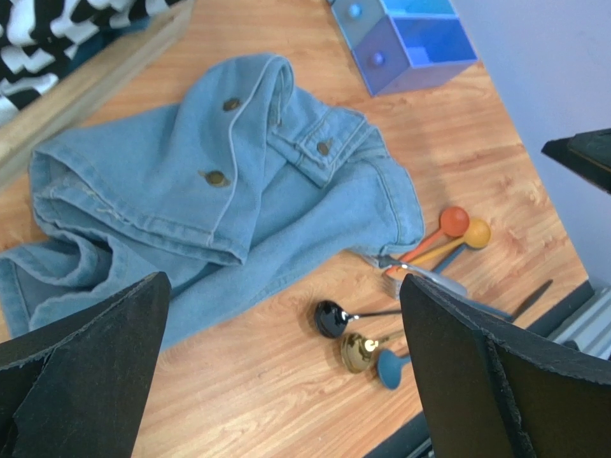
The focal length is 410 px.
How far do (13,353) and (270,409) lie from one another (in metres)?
0.330

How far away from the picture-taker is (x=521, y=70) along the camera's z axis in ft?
2.597

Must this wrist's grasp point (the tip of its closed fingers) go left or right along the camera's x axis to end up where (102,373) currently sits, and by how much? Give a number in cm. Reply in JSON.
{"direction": "left", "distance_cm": 3.9}

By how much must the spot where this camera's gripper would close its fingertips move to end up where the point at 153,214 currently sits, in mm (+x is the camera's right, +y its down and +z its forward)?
(-122, -33, 196)

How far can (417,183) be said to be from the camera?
1.886 feet

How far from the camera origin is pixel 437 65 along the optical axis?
55.8 centimetres

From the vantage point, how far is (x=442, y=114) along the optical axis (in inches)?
25.82

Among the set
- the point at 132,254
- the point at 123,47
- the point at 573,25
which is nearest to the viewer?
the point at 132,254

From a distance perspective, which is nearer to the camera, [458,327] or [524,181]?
[458,327]

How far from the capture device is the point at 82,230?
11.40 inches

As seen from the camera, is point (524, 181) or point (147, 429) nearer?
point (147, 429)

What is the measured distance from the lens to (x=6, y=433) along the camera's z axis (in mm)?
61

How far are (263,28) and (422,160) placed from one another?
278 millimetres

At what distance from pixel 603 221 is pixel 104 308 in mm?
866

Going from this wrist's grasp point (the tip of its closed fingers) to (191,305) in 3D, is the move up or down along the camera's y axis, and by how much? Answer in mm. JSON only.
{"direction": "down", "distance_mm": 42}

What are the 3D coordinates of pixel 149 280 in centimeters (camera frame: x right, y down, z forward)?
(-5.0, 1.6, 12.9)

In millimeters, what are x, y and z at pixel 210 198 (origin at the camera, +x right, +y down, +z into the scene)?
(-85, -28, 368)

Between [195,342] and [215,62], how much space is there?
1.007 feet

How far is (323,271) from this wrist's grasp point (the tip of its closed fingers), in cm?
30.1

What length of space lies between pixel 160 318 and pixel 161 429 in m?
0.236

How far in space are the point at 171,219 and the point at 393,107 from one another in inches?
15.17

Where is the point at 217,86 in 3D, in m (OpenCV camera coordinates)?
(-0.085, -0.136, 0.392)

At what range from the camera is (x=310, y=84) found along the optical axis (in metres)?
0.527

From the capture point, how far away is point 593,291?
0.760 m

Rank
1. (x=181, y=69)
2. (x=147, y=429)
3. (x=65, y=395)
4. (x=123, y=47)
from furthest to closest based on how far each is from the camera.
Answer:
1. (x=181, y=69)
2. (x=123, y=47)
3. (x=147, y=429)
4. (x=65, y=395)

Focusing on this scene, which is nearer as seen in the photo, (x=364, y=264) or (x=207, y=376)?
(x=207, y=376)

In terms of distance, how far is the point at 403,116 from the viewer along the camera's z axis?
1.982 ft
